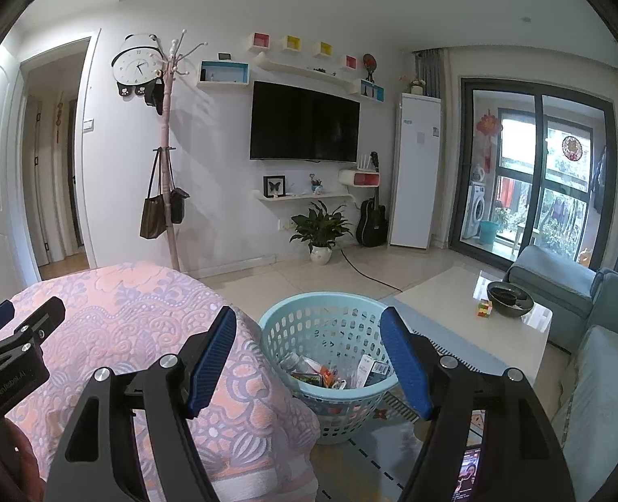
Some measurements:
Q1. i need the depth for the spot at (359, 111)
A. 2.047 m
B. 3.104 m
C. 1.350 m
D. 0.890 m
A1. A

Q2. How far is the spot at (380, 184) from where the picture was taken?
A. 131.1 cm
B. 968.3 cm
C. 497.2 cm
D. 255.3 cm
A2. D

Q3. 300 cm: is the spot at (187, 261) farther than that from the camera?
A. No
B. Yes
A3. A

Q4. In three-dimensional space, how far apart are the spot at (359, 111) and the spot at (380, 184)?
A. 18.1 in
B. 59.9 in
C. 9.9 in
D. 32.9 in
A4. D

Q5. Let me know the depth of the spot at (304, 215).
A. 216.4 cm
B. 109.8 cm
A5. A

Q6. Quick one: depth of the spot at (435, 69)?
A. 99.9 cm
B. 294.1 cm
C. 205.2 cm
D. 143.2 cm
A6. C

